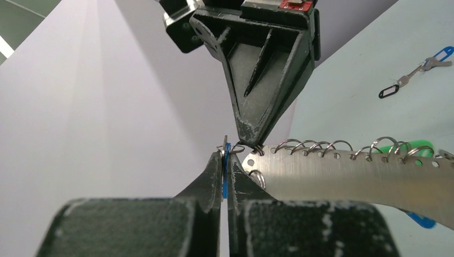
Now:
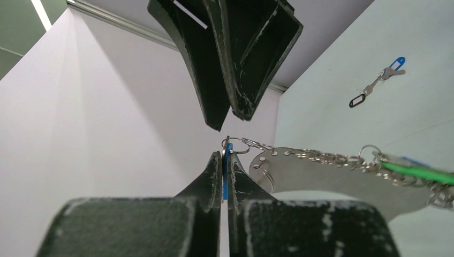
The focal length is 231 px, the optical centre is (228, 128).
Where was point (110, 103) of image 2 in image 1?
[129, 72]
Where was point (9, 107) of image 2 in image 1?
[32, 69]
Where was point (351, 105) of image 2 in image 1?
[381, 95]
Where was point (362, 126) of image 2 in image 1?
[391, 119]
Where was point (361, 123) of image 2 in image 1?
[390, 116]
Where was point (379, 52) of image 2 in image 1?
[423, 40]
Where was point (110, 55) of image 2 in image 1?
[131, 22]
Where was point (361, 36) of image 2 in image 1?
[403, 20]
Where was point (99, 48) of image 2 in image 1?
[120, 14]
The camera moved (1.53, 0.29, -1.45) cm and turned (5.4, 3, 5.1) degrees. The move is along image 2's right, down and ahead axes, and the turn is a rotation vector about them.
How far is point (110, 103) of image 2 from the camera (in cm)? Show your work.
Match in image 1: (129, 72)
Lens distortion: small
With the camera's turn undone = (129, 72) rotated by (-5.4, -3, -5.1) degrees = (112, 103)
Parallax in x = 112 - 110 = 2 px, too small to triangulate
Depth ≈ 76.9 cm
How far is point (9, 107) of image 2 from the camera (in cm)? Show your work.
Match in image 1: (32, 69)
Lens distortion: small
With the camera's turn undone = (32, 69) rotated by (-5.4, -3, -5.1) degrees = (10, 108)
Parallax in x = 10 - 9 = 1 px, too small to triangulate
Depth ≈ 65.8 cm
